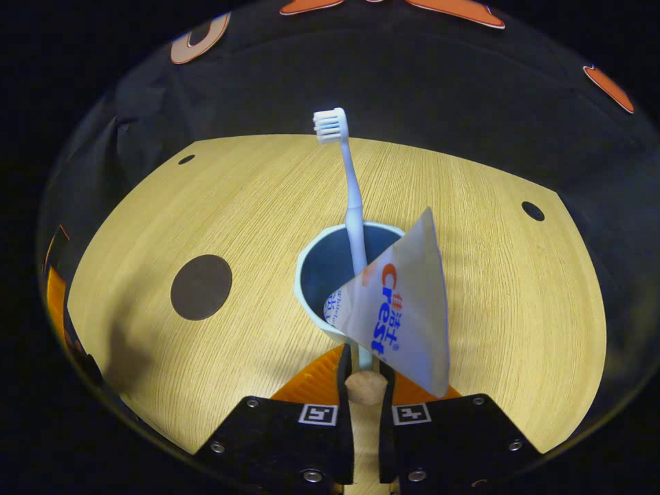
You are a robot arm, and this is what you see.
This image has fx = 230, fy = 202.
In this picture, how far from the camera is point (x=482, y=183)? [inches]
12.4 in

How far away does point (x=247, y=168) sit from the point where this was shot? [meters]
0.383 m

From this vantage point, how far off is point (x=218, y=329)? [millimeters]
192 mm

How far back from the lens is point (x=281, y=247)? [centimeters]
25.2 cm

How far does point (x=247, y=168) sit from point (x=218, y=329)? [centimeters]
33.1 cm

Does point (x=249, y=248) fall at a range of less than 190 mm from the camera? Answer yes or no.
no

